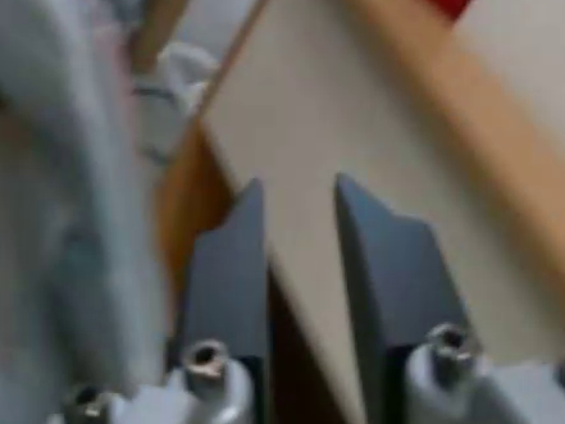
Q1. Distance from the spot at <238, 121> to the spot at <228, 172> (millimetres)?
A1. 40 millimetres.

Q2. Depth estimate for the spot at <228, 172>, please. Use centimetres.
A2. 56.5 centimetres.

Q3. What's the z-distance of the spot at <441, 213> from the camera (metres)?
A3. 0.420 metres.

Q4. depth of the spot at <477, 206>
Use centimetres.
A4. 39.9 centimetres.

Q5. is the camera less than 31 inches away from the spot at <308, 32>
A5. Yes.

